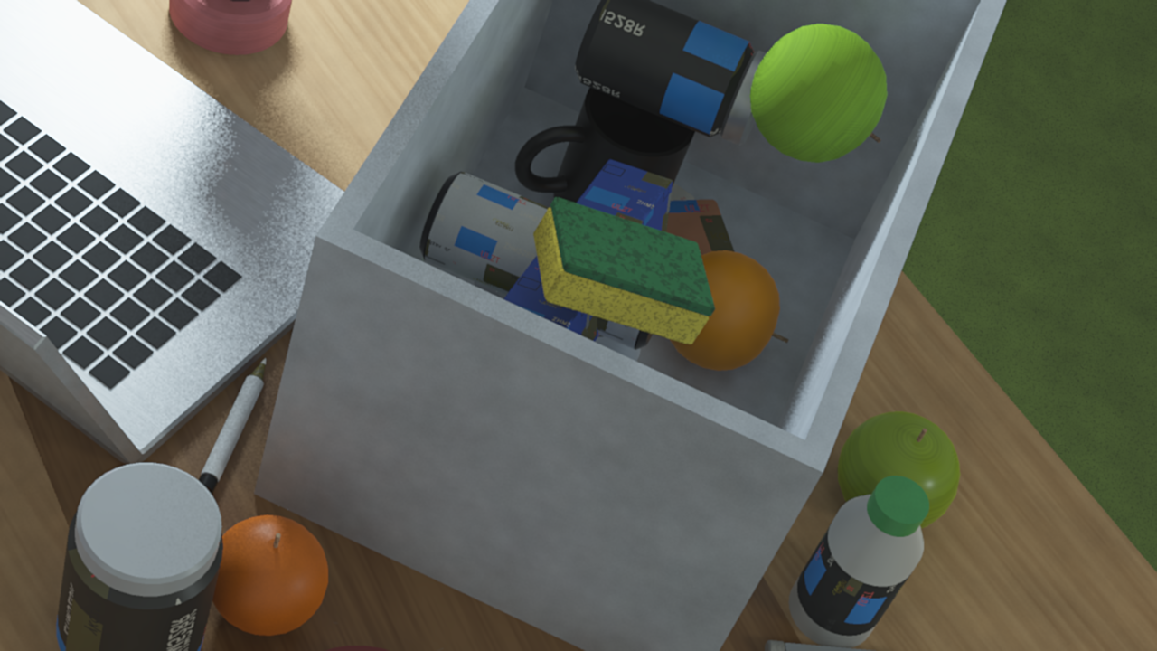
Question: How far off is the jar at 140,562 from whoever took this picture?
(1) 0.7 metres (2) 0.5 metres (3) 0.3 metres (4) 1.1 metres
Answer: 4

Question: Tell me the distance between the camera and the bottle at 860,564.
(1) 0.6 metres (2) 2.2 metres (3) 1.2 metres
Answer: 3

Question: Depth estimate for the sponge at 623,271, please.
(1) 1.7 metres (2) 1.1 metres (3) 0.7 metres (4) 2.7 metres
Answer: 2

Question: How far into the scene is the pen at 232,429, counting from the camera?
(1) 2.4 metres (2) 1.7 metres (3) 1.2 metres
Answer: 3

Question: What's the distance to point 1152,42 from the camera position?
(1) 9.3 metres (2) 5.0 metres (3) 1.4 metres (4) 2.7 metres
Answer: 4

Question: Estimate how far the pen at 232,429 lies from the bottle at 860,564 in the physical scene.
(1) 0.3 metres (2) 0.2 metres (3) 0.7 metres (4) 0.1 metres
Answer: 1

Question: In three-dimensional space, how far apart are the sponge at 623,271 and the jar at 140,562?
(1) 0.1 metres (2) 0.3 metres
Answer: 2

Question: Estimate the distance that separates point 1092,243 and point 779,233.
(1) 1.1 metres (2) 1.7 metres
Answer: 1

